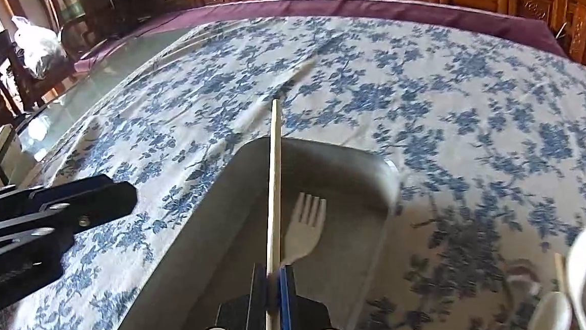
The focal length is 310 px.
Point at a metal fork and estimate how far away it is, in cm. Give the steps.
Position in the image: (306, 223)
Edge pixels: (288, 227), (319, 237)
Size in pixels = sqrt((319 - 288)^2 + (237 - 227)^2) = 33 px
Real size: about 2.4 cm
Distance = focal length * real size / size in pixels = 310 * 2.4 / 33 = 22.5 cm
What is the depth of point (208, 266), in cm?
22.3
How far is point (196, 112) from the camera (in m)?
0.389
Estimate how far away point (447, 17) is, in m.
0.721
